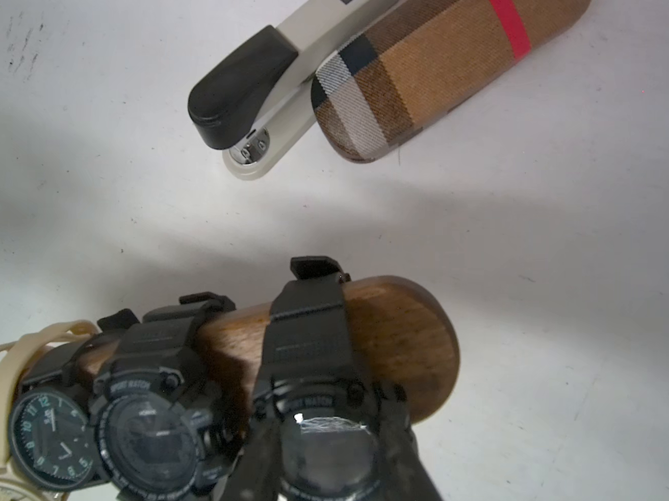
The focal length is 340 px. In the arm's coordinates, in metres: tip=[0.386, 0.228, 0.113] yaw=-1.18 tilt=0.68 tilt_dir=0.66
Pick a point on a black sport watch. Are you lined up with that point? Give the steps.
Black sport watch: at (50, 433)
Where the gripper would land if it went straight down: (328, 437)
Offset right in the image: about -0.110 m
Offset up in the image: about -0.010 m
Image right, in the arm's axes = (cos(yaw), sin(yaw)) = (cos(-1.18), sin(-1.18)) = (0.381, -0.925)
Image up, in the arm's axes = (-sin(yaw), cos(yaw)) = (0.925, 0.381)
Move = offset right * image right + offset up * image up = -0.110 * (0.381, -0.925) + (-0.010) * (0.925, 0.381) = (-0.051, 0.098) m
Goal = tip + move = (0.386, 0.228) + (-0.051, 0.098) = (0.335, 0.326) m
Distance to move = sqrt((-0.051)^2 + 0.098^2) = 0.110 m
Lined up (within 0.02 m)? 0.110 >= 0.02, so no
